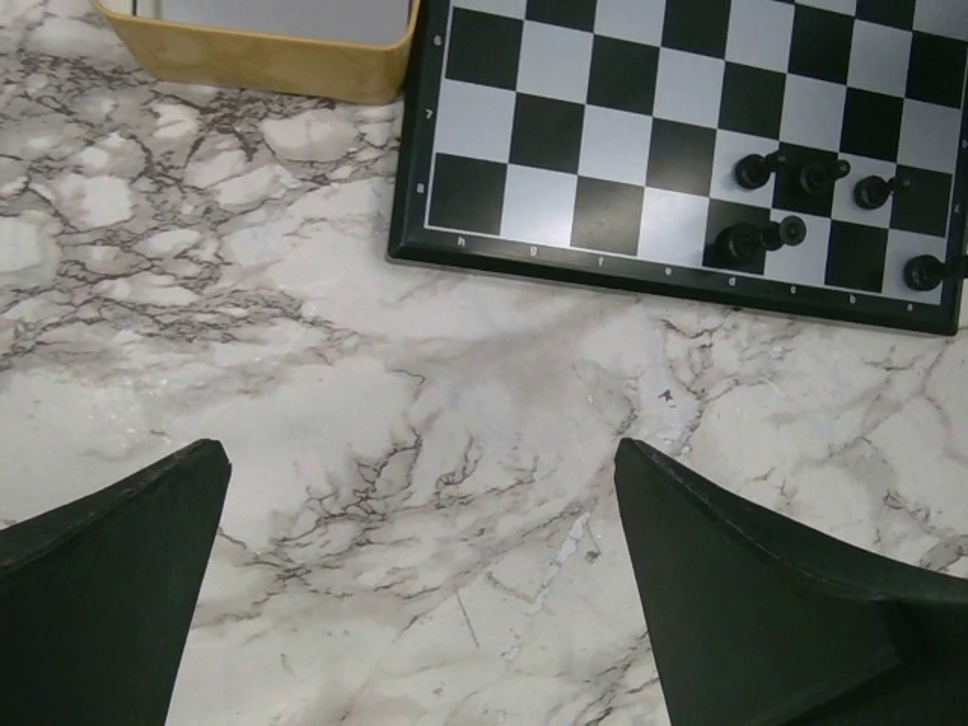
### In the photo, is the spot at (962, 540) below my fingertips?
Yes.

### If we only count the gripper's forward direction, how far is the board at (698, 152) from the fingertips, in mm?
Something like 183 mm.

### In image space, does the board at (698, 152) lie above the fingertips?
Yes.

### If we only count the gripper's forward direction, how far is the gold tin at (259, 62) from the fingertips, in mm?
Something like 175 mm.

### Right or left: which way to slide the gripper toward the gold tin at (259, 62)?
Going by the photo, left.

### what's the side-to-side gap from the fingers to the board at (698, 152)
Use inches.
It's 4.7 in right.

